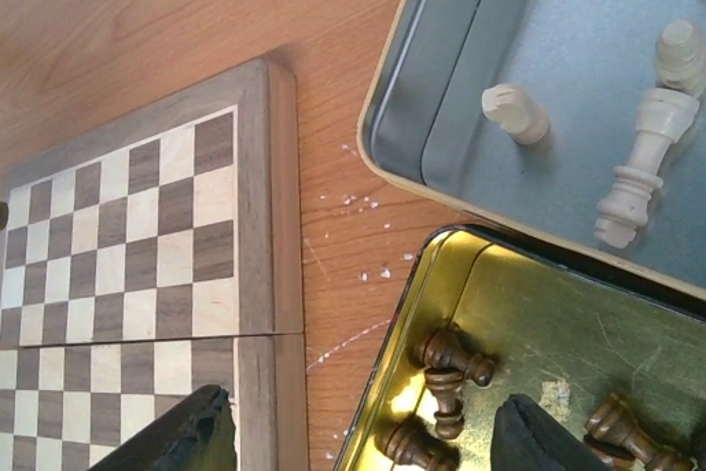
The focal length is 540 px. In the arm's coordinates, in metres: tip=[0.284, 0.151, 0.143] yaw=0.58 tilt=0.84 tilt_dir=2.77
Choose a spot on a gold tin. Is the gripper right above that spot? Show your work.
Gold tin: at (585, 331)
Going straight down, the gripper lands at: (558, 364)
Error right in the image ≈ 0.010 m
Error up in the image ≈ 0.012 m
Image right, in the arm's axes = (cos(yaw), sin(yaw)) = (cos(0.58), sin(0.58)) = (0.836, 0.548)
Image up, in the arm's axes = (-sin(yaw), cos(yaw)) = (-0.548, 0.836)
Move = error right * image right + error up * image up = 0.010 * (0.836, 0.548) + 0.012 * (-0.548, 0.836) = (0.002, 0.016) m
Target = tip + move = (0.284, 0.151) + (0.002, 0.016) = (0.286, 0.167) m
Length of the move = sqrt(0.002^2 + 0.016^2) = 0.016 m
Lined up (within 0.02 m)? 0.016 < 0.02, so yes
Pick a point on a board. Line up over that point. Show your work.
Board: at (149, 279)
Going straight down, the gripper lands at: (558, 364)
Error right in the image ≈ -0.219 m
Error up in the image ≈ 0.040 m
Image right, in the arm's axes = (cos(yaw), sin(yaw)) = (cos(0.58), sin(0.58)) = (0.836, 0.548)
Image up, in the arm's axes = (-sin(yaw), cos(yaw)) = (-0.548, 0.836)
Move = error right * image right + error up * image up = -0.219 * (0.836, 0.548) + 0.040 * (-0.548, 0.836) = (-0.205, -0.087) m
Target = tip + move = (0.284, 0.151) + (-0.205, -0.087) = (0.079, 0.064) m
Length of the move = sqrt((-0.205)^2 + (-0.087)^2) = 0.223 m
Already lined up (within 0.02 m)? 0.223 >= 0.02, so no
